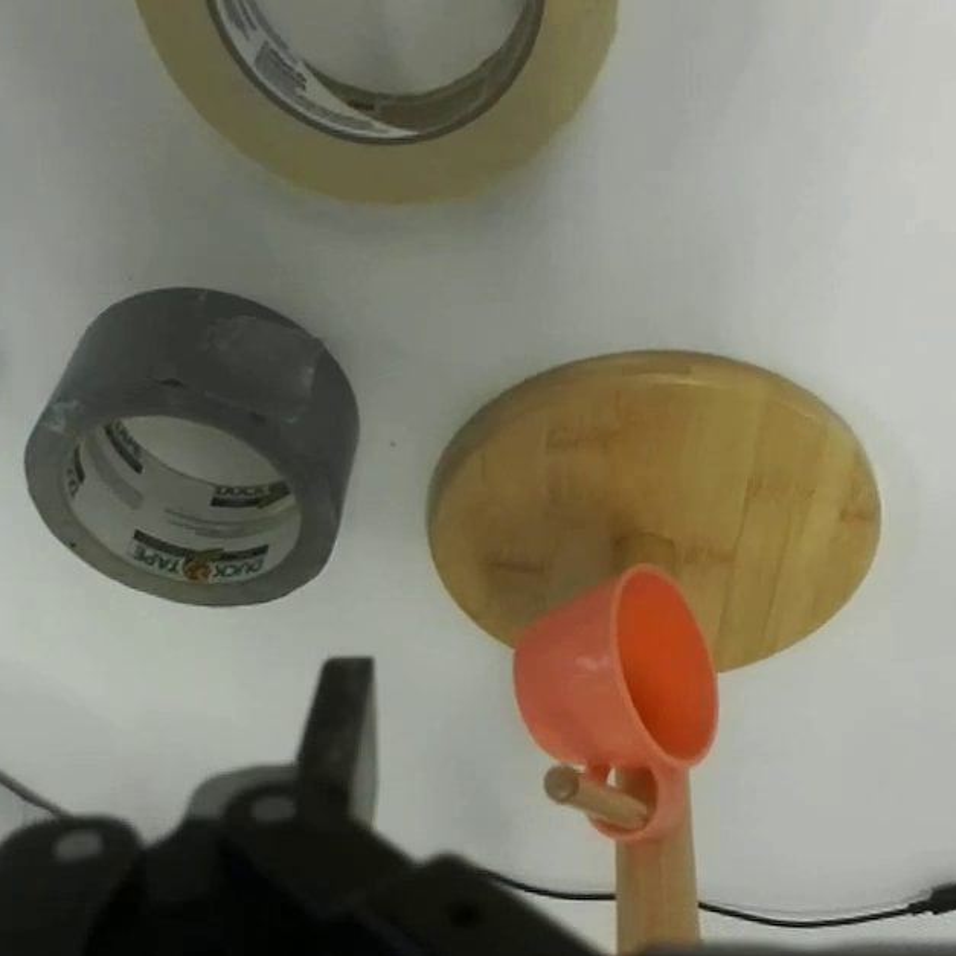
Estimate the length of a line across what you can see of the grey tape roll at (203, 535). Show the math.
Actual size ≈ 9.3 cm
Edge pixels: (55, 390), (342, 504)
Apparent size = √((342 - 55)² + (504 - 390)²) = 309 px
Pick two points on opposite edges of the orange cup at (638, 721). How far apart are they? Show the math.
Actual size ≈ 6.7 cm
Edge pixels: (572, 601), (687, 809)
Apparent size = √((687 - 572)² + (809 - 601)²) = 238 px
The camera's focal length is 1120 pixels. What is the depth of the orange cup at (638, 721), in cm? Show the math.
Depth = focal length · actual size / apparent size = 1120 · 6.7 / 238 = 31.5 cm
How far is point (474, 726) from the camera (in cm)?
52.1
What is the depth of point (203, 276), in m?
0.354
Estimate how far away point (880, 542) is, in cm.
41.4
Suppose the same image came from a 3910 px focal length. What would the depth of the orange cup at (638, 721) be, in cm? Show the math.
Depth = focal length · actual size / apparent size = 3910 · 6.7 / 238 = 110.1 cm
